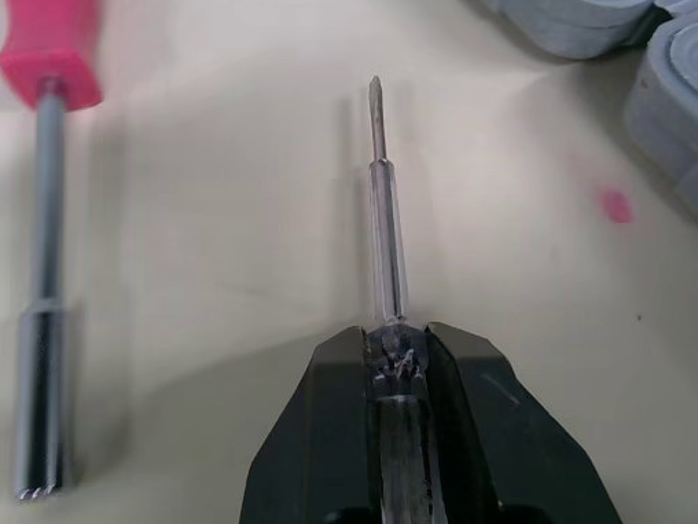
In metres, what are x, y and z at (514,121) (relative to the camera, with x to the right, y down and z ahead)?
(0.037, -0.031, 0.121)

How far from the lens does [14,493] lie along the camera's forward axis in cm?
8.5

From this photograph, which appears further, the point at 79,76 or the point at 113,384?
the point at 79,76

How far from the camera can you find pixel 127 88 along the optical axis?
0.409 feet

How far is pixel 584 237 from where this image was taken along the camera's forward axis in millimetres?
109

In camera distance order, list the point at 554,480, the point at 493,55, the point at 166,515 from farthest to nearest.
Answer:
the point at 493,55
the point at 166,515
the point at 554,480

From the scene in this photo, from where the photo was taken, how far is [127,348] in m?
0.097

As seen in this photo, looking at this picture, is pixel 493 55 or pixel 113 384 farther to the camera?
pixel 493 55

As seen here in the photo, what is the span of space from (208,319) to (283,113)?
5.0 centimetres

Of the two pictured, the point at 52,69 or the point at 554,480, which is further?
the point at 52,69

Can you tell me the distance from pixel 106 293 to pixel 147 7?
0.077 metres

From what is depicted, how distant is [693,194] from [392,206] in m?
0.061

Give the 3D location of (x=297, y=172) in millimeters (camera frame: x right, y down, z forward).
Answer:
(-11, -19, 115)

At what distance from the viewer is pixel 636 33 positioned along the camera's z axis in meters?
0.123

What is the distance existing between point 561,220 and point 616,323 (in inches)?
0.92

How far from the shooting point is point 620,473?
0.090 m

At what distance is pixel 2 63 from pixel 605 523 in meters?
0.132

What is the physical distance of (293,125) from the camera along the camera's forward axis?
0.120 meters

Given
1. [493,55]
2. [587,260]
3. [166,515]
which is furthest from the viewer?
[493,55]

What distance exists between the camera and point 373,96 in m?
0.122

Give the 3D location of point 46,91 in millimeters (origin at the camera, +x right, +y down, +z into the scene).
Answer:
(-64, -36, 114)

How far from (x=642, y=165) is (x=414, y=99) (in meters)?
0.051

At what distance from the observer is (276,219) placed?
4.34 inches
